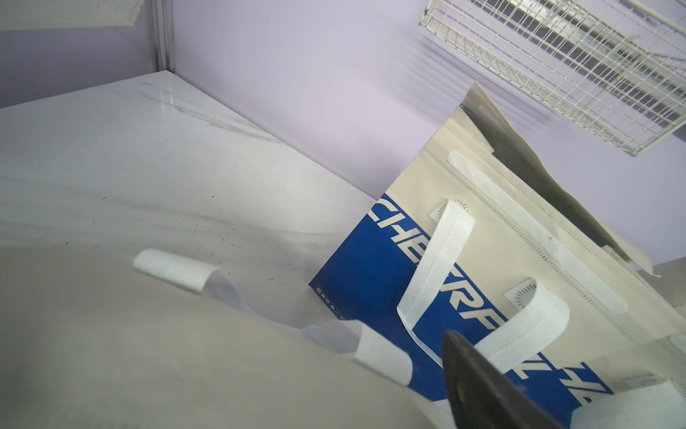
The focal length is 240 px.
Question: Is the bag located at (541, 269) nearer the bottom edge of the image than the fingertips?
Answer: no

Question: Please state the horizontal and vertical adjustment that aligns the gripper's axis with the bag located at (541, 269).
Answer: right: 15.4 centimetres, down: 3.2 centimetres

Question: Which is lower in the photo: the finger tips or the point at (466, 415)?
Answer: the point at (466, 415)

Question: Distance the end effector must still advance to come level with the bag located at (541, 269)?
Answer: 8.4 centimetres

